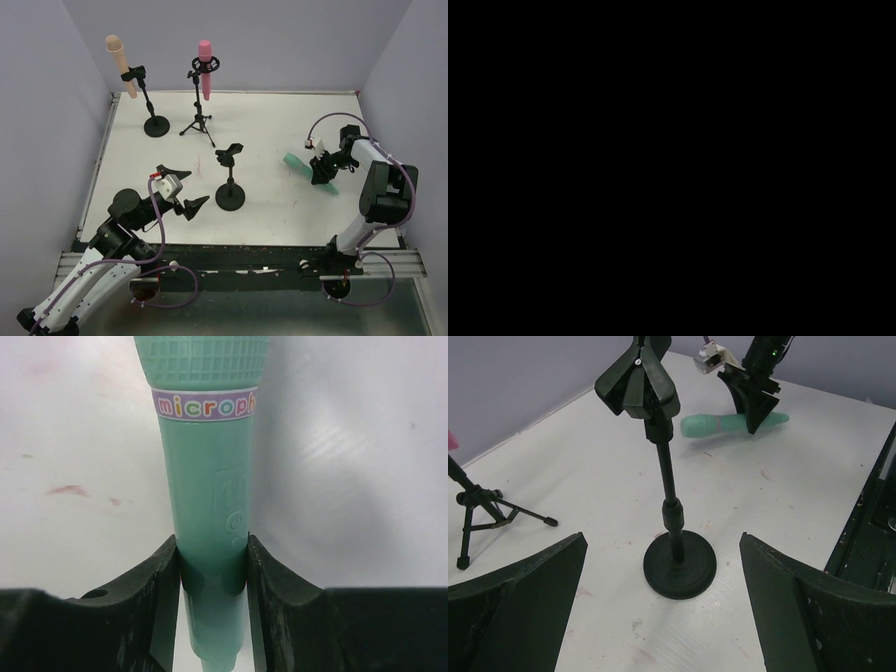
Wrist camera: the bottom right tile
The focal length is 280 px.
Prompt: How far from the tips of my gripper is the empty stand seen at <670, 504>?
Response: Roughly 148 millimetres

